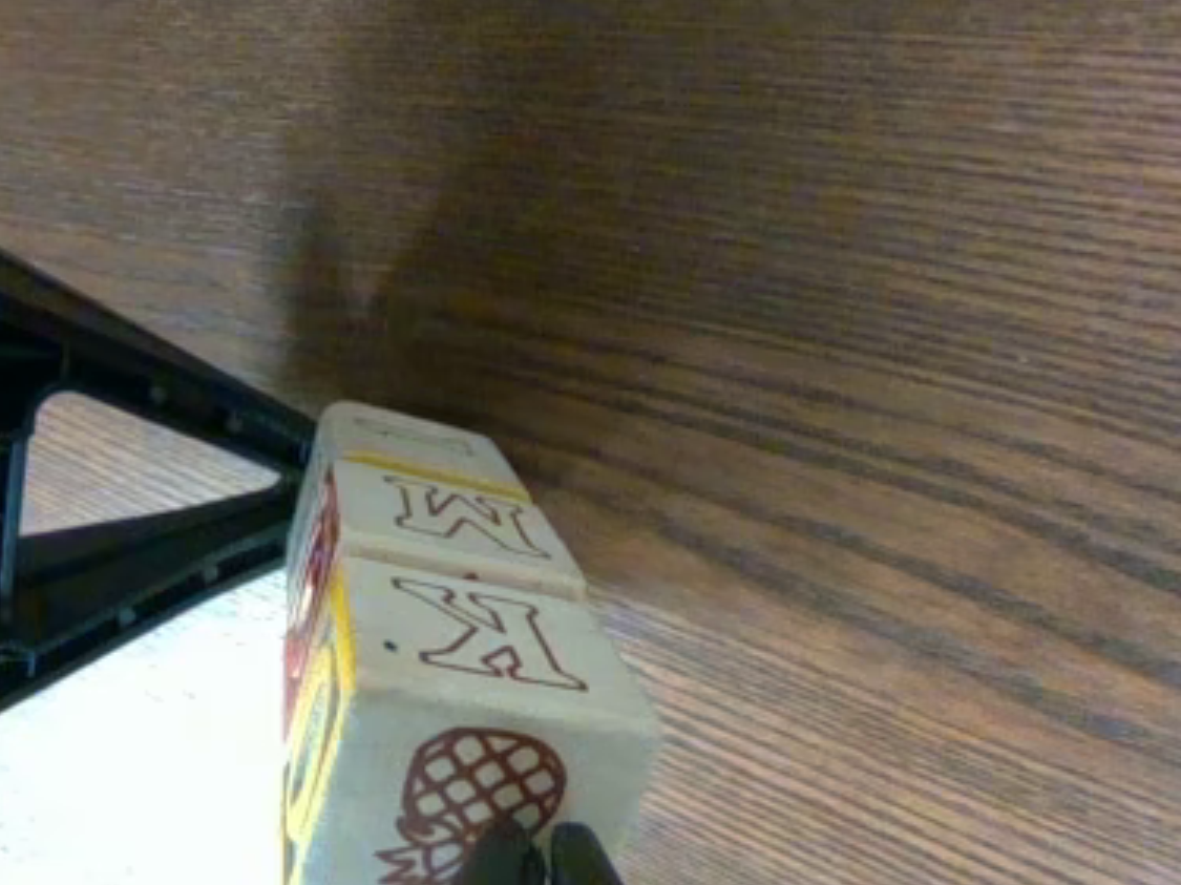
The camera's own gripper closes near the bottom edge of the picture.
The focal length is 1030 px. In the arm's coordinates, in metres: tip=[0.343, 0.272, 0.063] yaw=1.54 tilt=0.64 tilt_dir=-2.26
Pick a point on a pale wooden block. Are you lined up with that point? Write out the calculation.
Pale wooden block: at (470, 716)
Where the gripper would land if it went straight down: (767, 703)
Error right in the picture ≈ -0.004 m
Error up in the picture ≈ 0.015 m
Picture right, in the arm's axes = (cos(yaw), sin(yaw)) = (cos(1.54), sin(1.54)) = (0.031, 1.000)
Picture up, in the arm's axes = (-sin(yaw), cos(yaw)) = (-1.000, 0.031)
Move = error right × picture right + error up × picture up = -0.004 × (0.031, 1.000) + 0.015 × (-1.000, 0.031) = (-0.015, -0.004) m
New position = tip + move = (0.343, 0.272) + (-0.015, -0.004) = (0.328, 0.268) m
Length of the move = √((-0.015)² + (-0.004)²) = 0.016 m
Lined up (within 0.02 m)? 0.016 < 0.02, so yes
